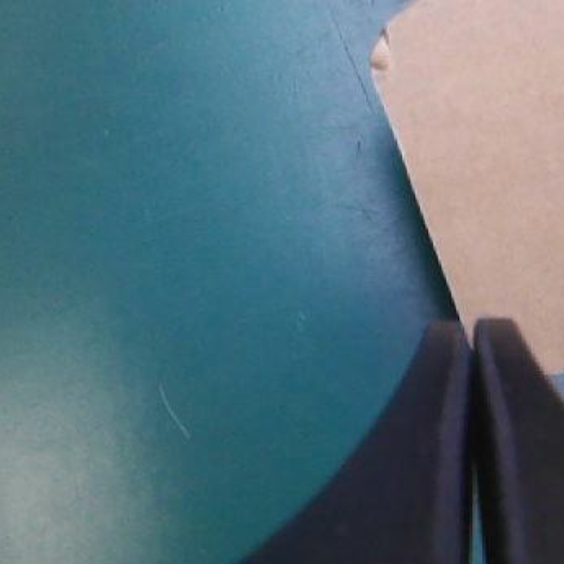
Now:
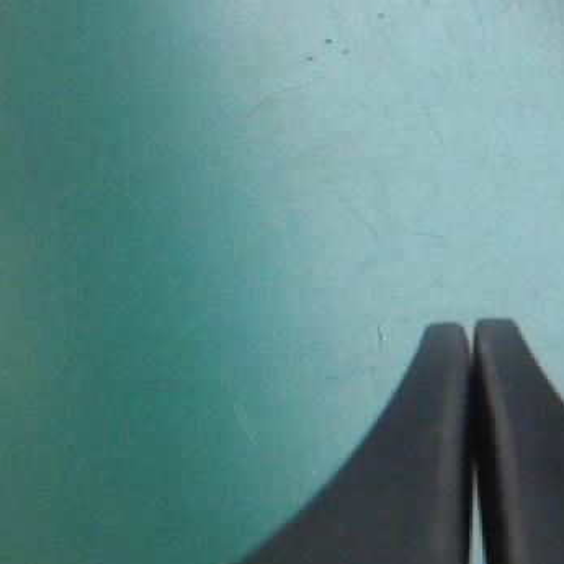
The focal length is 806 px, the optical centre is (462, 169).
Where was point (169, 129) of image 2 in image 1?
[57, 86]
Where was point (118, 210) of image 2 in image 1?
[15, 189]
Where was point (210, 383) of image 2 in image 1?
[134, 378]
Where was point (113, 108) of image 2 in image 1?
out of view
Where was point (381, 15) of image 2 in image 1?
out of view
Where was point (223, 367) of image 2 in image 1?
[145, 361]
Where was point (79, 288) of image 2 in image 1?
out of view
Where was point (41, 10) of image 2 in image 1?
out of view
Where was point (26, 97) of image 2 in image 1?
out of view
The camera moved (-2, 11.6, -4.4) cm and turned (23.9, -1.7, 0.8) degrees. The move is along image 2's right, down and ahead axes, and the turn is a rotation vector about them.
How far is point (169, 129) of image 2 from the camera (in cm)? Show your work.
Match in image 1: (57, 86)
Lens distortion: small
Corrected for the turn = (57, 86) rotated by (-23.9, 1.7, -0.8) degrees = (70, 436)
Disparity in y = 436 - 129 = 307 px
Pixels from centre = 436 - 169 = 267 px
Depth = (focal length · move down - pixels from centre · move ahead) / disparity = (806 · 11.6 - 267 · (-4.4)) / 307 = (9349.6 - (-1174.8)) / 307 = 10524.4 / 307 = 34.3 cm
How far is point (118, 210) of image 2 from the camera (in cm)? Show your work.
Match in image 1: (15, 189)
Lens distortion: small
Corrected for the turn = (15, 189) rotated by (-23.9, 1.7, -0.8) degrees = (3, 554)
Disparity in y = 554 - 210 = 344 px
Pixels from centre = 554 - 169 = 385 px
Depth = (focal length · move down - pixels from centre · move ahead) / disparity = (806 · 11.6 - 385 · (-4.4)) / 344 = (9349.6 - (-1694)) / 344 = 11043.6 / 344 = 32.1 cm
